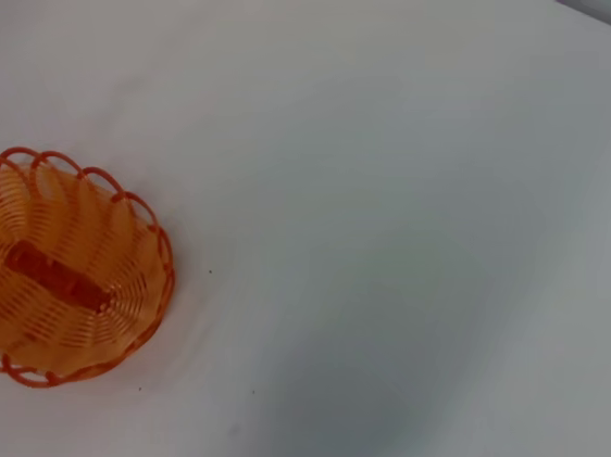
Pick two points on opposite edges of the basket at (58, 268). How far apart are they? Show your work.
Real size ≈ 15.3 cm
Edges: (56, 152), (56, 385)
Size in pixels = 385 − 152 = 233 px
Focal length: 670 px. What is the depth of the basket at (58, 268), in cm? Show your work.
Distance from the camera = focal length × real size / size in pixels = 670 × 15.3 / 233 = 44.0 cm
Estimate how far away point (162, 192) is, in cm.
44.5
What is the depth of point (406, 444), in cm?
39.9
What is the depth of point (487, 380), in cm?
40.9
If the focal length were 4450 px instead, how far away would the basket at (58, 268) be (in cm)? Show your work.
Distance from the camera = focal length × real size / size in pixels = 4450 × 15.3 / 233 = 292.2 cm
